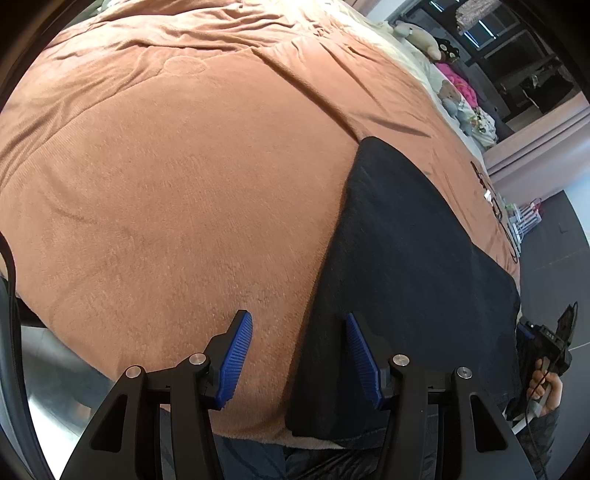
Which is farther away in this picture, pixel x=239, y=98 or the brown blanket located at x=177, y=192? Pixel x=239, y=98
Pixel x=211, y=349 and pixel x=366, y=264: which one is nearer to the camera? Pixel x=211, y=349
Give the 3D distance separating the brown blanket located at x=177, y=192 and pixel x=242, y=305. 7.9 cm
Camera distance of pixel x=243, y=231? 13.7 cm
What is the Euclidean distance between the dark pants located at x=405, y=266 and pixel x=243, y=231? 14.0 cm
